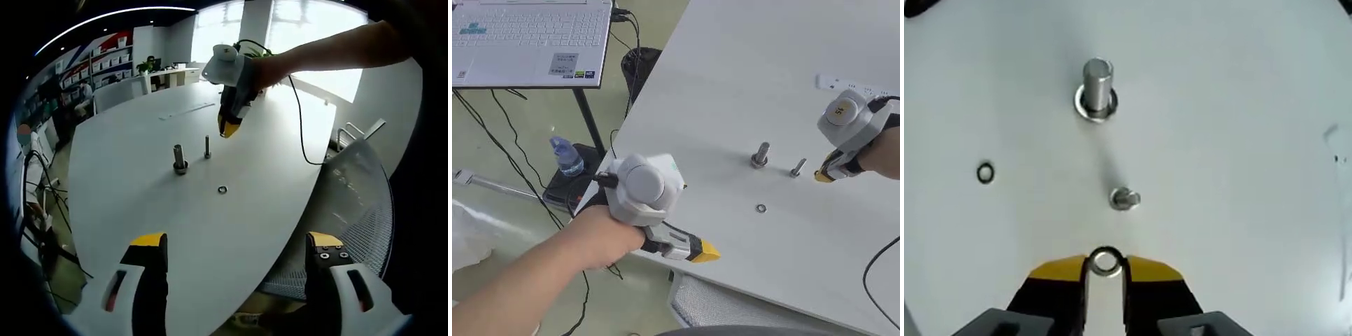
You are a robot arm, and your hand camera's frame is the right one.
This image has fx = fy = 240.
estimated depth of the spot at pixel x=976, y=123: 18.0 centimeters
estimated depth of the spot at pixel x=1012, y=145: 18.4 centimeters
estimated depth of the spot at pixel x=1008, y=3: 20.1 centimeters
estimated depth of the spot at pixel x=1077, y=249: 18.2 centimeters
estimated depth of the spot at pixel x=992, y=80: 18.7 centimeters
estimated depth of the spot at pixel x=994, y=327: 4.8 centimeters
